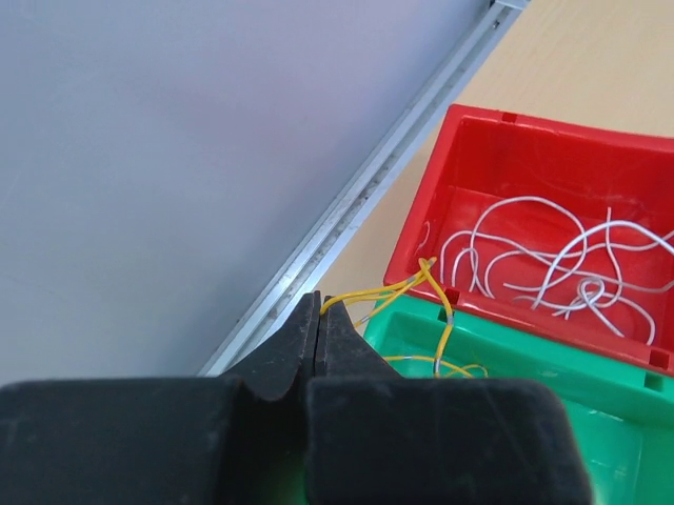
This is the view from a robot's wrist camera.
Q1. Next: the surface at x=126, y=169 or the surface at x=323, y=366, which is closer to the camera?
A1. surface at x=323, y=366

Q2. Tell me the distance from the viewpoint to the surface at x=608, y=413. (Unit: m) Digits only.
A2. 0.230

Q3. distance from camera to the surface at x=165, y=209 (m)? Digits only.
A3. 0.221

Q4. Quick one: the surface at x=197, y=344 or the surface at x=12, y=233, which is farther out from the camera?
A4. surface at x=197, y=344

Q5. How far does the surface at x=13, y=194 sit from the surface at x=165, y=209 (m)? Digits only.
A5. 0.071

